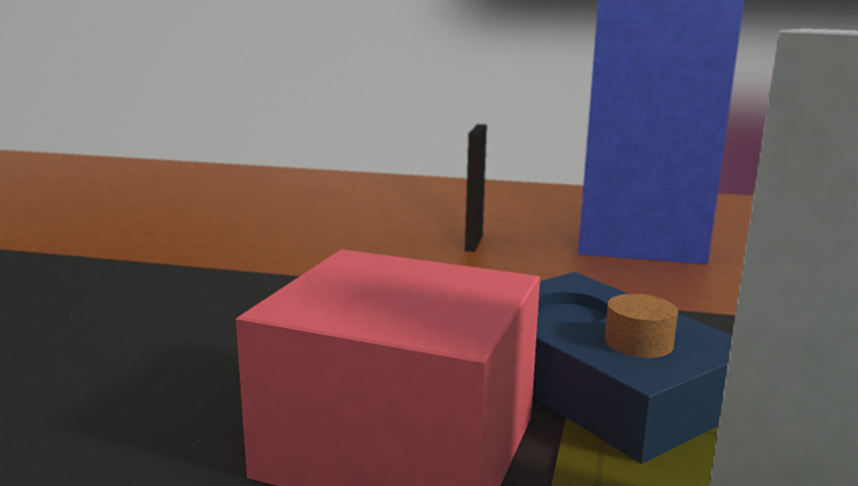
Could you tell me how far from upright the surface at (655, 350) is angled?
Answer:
0 deg.
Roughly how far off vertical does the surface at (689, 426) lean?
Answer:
0 deg.
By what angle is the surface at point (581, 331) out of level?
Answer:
0 deg.
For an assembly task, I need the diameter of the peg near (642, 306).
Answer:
29 millimeters.
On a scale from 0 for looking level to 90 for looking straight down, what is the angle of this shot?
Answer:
18 deg.
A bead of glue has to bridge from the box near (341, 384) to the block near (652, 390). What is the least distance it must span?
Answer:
11 millimeters.
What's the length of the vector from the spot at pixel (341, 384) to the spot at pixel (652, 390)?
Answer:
119 millimeters.
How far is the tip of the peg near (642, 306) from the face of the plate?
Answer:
17 millimeters.
